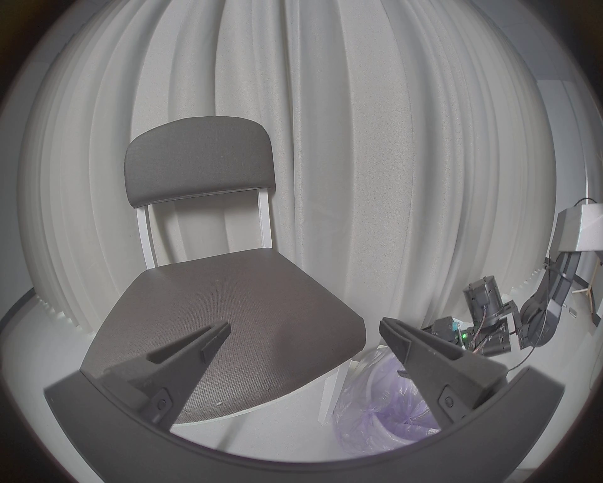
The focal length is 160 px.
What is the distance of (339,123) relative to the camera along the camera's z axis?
11.62 inches

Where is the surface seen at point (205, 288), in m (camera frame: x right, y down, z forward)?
(-0.160, 0.077, 0.246)

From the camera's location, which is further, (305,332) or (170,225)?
(170,225)

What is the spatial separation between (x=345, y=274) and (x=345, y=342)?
0.958ft

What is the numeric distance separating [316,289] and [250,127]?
42.1 centimetres

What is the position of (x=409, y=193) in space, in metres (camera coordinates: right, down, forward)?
(0.234, -0.106, 0.300)

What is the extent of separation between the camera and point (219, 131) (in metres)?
0.33

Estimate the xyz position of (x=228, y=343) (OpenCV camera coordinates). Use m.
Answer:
(-0.077, 0.107, 0.148)

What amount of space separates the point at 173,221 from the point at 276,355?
44.2 cm

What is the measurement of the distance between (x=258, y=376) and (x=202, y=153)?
1.443 ft

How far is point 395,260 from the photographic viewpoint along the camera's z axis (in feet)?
1.16

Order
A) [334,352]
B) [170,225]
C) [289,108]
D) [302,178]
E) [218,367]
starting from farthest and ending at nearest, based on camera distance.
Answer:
[170,225], [289,108], [302,178], [334,352], [218,367]

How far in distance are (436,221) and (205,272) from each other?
55.4 cm

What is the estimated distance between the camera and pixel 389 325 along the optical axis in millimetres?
76

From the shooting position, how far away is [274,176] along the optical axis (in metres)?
0.41

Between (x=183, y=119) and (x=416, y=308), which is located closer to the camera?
(x=183, y=119)

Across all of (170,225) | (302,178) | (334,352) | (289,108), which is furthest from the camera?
(170,225)

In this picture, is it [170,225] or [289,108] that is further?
[170,225]

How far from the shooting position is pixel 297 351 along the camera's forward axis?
145 mm

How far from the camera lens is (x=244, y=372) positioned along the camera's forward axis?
119 mm

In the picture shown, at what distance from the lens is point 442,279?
365 millimetres

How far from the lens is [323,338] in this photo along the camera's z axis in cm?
16.0

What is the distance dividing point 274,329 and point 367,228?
12.26 inches
